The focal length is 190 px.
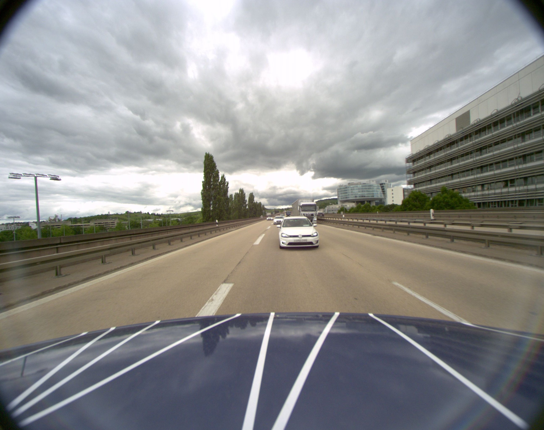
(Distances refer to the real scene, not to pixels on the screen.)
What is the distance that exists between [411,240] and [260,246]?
7937 millimetres

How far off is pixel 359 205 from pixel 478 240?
7644cm

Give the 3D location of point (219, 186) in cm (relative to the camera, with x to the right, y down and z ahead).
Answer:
(-1446, -825, 5128)

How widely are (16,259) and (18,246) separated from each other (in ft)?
1.13

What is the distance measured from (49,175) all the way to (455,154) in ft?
267

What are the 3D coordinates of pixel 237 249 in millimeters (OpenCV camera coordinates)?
(-1754, 1637, 9537)

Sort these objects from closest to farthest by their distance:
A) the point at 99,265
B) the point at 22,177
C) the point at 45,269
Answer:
the point at 45,269
the point at 99,265
the point at 22,177

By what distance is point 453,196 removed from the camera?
34.2 metres

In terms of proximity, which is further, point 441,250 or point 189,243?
point 189,243

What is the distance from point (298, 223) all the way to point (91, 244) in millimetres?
9528

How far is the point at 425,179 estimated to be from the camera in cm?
6342

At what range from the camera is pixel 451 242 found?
26.3ft

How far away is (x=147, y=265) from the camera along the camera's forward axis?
6993 millimetres

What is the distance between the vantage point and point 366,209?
229 feet

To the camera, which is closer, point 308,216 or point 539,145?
point 308,216

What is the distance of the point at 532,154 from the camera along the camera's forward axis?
35.8 metres

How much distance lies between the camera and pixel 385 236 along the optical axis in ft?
39.8

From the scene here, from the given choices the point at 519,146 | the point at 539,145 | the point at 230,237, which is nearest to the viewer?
the point at 230,237

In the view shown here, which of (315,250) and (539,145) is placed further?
(539,145)

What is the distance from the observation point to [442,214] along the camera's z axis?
24857 millimetres

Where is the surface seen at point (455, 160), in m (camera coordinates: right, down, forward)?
(51.21, -15.72, 53.50)

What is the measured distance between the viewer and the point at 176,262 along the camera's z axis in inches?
286

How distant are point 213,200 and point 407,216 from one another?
150ft
